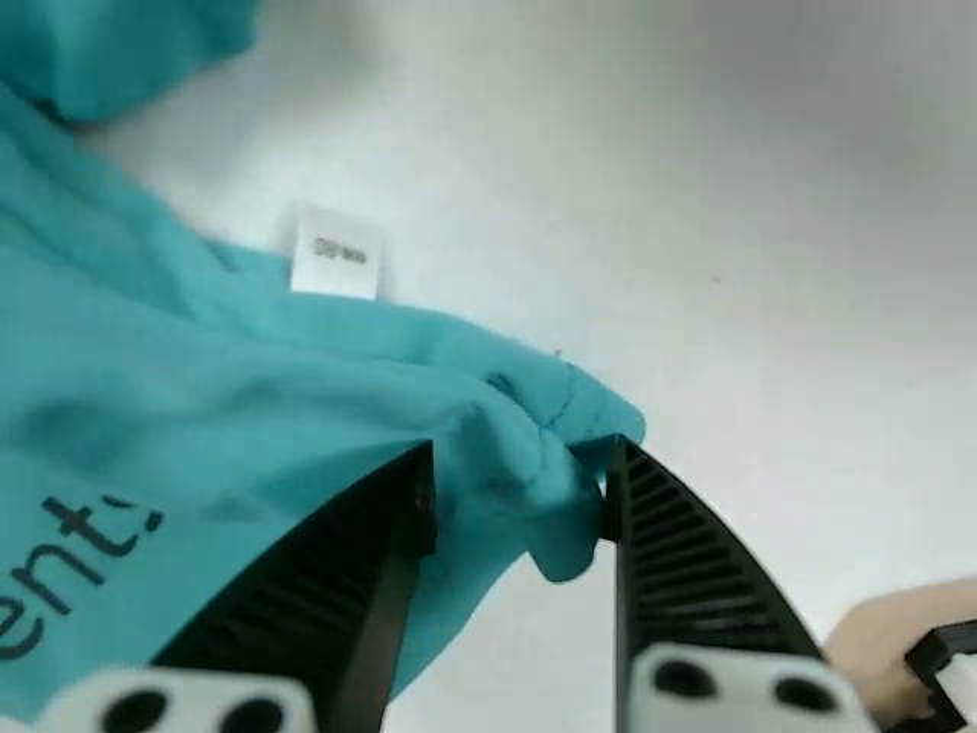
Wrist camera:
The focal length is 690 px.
To pick up the white label, how wide is it across in centimetres? Leave out the unit.
1.6
Tell me how far into the scene the white label sits, measured from the camera. Answer in centimetres. Leave out the unit.
13.0
how far away is the white label located at (338, 264) from the teal shirt located at (229, 397)
Answer in centimetres. Leave out the unit.
3.2
